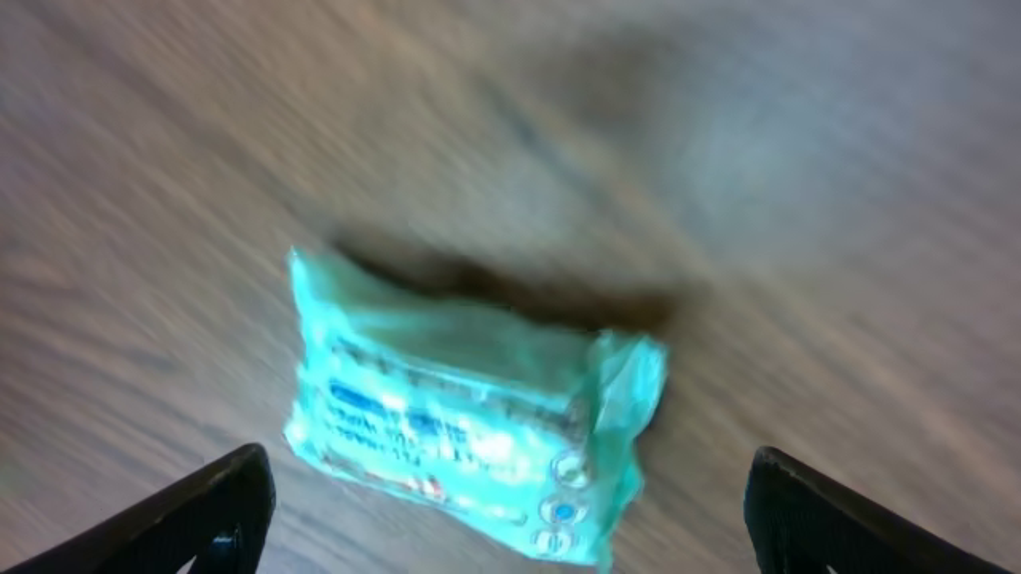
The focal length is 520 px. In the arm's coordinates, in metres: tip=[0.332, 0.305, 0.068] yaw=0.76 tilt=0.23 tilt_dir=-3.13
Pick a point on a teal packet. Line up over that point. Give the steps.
Teal packet: at (473, 408)
Spot straight below the gripper: (539, 359)
Gap right in the picture: about -0.017 m
Gap up in the picture: about -0.012 m
Picture right, in the arm's axes = (cos(yaw), sin(yaw)) = (cos(0.76), sin(0.76)) = (0.725, 0.689)
Picture up, in the arm's axes = (-sin(yaw), cos(yaw)) = (-0.689, 0.725)
Move = gap right * picture right + gap up * picture up = -0.017 * (0.725, 0.689) + (-0.012) * (-0.689, 0.725) = (-0.004, -0.020) m
Goal = tip + move = (0.332, 0.305) + (-0.004, -0.020) = (0.328, 0.285) m
Distance to move = sqrt((-0.004)^2 + (-0.020)^2) = 0.02040 m
Lined up to begin with (within 0.02 m)? 0.02040 >= 0.02, so no
